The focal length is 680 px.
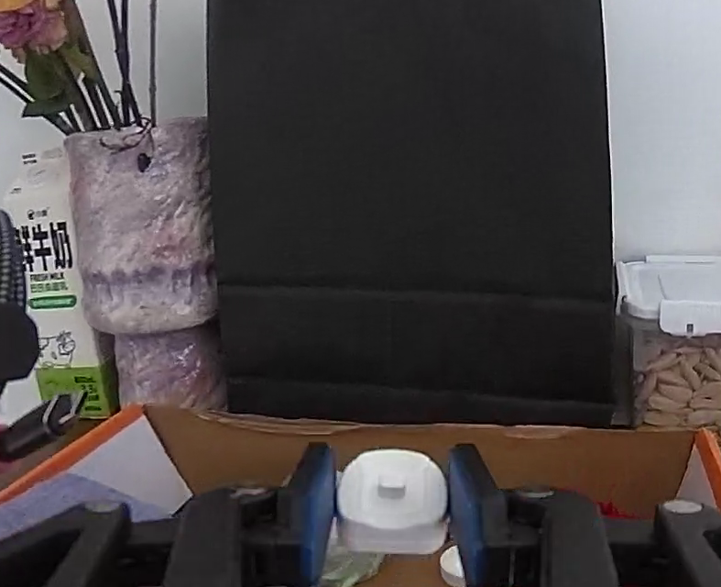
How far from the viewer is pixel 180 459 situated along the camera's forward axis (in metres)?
0.407

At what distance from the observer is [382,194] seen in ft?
1.293

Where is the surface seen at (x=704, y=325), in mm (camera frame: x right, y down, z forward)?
(183, 17, 330)

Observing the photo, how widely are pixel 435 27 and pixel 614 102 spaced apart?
0.494 feet

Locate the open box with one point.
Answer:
[418,445]

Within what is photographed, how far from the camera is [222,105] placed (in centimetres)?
41.9

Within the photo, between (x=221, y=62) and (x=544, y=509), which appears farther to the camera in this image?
(x=221, y=62)

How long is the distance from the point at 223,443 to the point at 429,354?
0.133 m

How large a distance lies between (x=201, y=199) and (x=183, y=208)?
0.050ft

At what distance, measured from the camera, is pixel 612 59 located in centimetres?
42.4

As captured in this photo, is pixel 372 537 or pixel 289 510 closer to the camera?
pixel 289 510

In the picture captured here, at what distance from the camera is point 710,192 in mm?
423

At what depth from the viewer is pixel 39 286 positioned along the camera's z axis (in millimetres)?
532

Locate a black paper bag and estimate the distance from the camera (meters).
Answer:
(409, 188), 0.387 meters

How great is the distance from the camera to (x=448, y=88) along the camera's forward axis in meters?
0.364

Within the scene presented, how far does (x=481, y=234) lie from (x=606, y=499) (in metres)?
0.159

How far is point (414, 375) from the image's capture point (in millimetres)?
414

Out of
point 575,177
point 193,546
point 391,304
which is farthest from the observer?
point 391,304

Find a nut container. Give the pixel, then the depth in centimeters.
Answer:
(706, 362), 34.5 centimeters

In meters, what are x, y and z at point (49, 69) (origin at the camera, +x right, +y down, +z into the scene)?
(-0.233, -0.166, 0.451)
